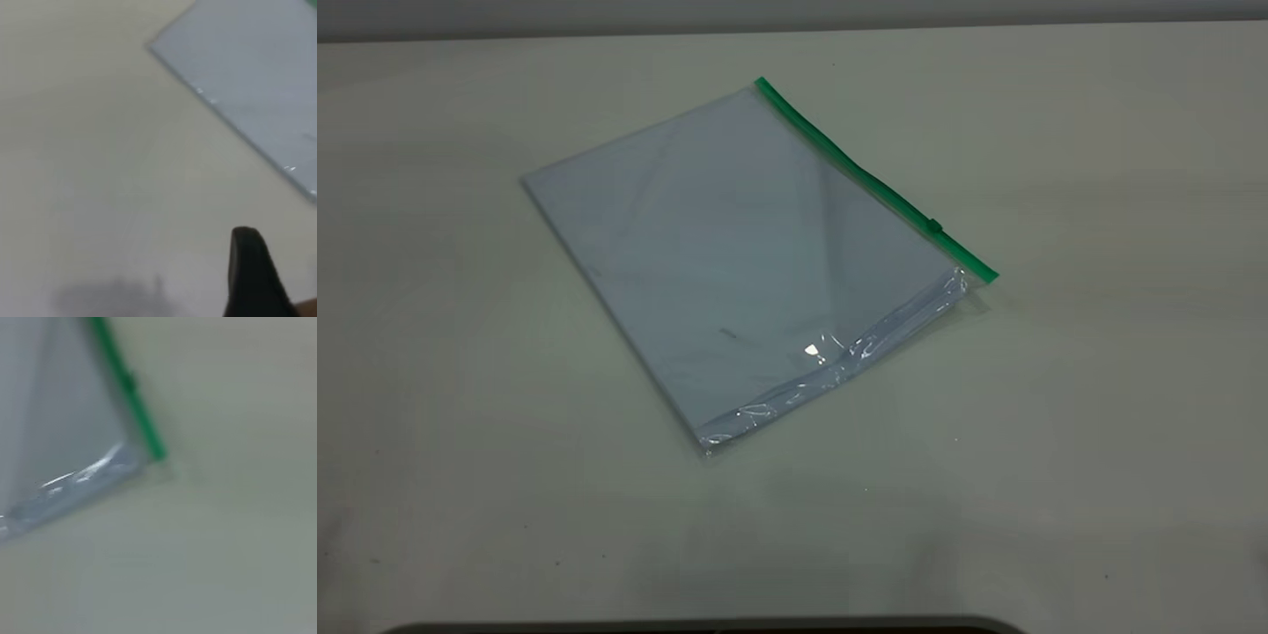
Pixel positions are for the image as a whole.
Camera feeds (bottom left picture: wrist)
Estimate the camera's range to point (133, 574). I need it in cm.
46.9 cm

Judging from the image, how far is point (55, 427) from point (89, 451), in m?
0.032 m

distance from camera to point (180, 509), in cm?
48.2 cm

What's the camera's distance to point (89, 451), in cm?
50.9 cm

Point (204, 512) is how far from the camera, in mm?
478 mm

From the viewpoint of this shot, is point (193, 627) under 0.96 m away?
Yes

